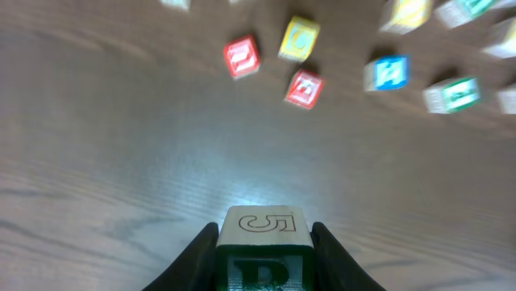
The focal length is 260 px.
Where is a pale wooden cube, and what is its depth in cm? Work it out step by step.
Position in the image: (501, 47)
Opposite edges: (499, 23), (499, 57)
Apparent span = 57 - 23 = 34 px
Real span ≈ 3.5 cm
Distance from the camera = focal length × real span / apparent span = 260 × 3.5 / 34 = 26.8 cm
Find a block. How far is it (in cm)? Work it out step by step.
Position in the image: (264, 250)
Opposite edges: (216, 248), (313, 248)
Apparent span = 313 - 216 = 97 px
Real span ≈ 2.8 cm
Distance from the camera = focal length × real span / apparent span = 260 × 2.8 / 97 = 7.5 cm
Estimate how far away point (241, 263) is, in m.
0.07
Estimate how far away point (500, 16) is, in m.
0.28
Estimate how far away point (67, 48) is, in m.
0.29
